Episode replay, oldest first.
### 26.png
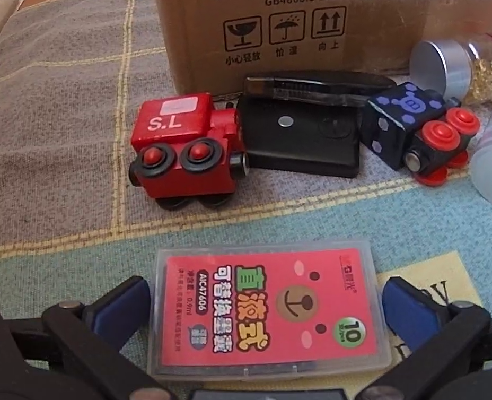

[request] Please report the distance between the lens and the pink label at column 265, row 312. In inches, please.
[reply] 5.6
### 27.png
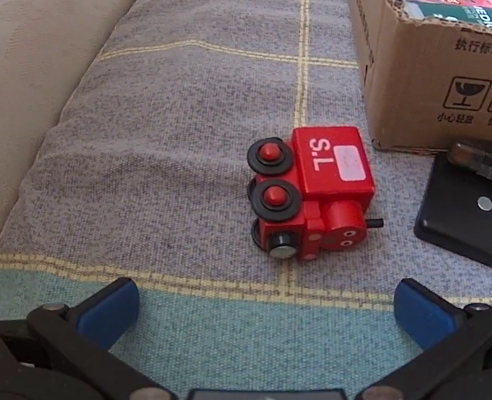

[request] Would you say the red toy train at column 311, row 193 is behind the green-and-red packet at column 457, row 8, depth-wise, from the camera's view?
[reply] No.
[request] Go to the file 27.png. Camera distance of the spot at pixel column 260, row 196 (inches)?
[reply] 5.8
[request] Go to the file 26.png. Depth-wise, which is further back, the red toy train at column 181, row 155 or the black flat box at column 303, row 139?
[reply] black flat box
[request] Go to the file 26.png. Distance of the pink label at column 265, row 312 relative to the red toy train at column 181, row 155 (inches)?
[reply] 2.8
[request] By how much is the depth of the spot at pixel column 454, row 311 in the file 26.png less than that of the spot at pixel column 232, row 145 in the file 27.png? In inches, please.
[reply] 3.9
